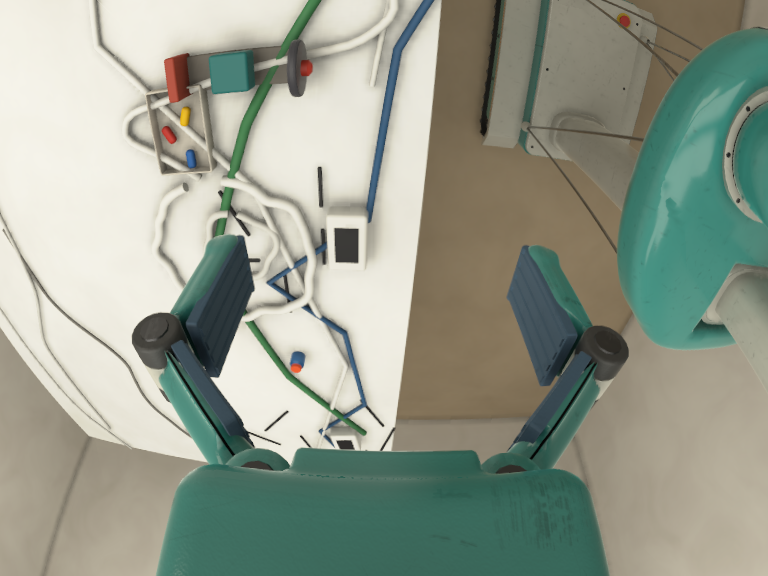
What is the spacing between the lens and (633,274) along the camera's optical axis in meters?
0.407

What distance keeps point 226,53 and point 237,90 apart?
0.049 meters

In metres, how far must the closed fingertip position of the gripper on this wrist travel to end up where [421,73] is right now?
0.401

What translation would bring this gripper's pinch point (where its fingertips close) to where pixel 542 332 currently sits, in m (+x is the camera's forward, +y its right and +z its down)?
(-0.026, 0.049, 0.022)

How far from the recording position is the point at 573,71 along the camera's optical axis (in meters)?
0.848

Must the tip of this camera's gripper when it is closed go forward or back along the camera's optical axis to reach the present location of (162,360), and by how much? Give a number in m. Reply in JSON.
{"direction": "back", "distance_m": 0.049}

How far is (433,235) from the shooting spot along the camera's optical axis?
57.65 inches

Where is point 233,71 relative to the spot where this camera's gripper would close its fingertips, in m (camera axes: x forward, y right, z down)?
(0.243, -0.176, -0.245)

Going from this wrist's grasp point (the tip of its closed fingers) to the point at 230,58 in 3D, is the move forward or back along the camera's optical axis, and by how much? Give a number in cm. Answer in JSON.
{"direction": "forward", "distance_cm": 23.2}

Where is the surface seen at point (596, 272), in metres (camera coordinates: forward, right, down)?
(1.574, 0.968, -0.071)

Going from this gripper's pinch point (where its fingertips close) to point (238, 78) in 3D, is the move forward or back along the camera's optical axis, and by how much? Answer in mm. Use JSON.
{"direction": "forward", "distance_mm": 249}

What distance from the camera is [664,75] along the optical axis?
0.983 m

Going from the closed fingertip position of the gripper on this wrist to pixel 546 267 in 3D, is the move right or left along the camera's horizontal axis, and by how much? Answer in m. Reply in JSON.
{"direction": "right", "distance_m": 0.053}

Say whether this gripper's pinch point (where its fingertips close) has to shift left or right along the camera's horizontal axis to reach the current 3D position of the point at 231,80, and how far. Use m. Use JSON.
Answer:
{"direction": "left", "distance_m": 0.180}

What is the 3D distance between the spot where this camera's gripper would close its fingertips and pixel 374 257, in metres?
0.490

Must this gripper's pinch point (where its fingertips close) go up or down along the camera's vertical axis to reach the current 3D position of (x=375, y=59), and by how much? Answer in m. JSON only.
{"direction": "up", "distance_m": 0.272}

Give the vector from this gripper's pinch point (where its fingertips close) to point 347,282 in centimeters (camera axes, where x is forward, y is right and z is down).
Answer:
(52.2, -6.2, -0.1)

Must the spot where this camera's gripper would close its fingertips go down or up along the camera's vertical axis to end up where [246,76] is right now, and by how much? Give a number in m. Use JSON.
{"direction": "up", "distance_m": 0.239}

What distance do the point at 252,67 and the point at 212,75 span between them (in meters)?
0.050

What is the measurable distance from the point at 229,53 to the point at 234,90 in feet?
0.154
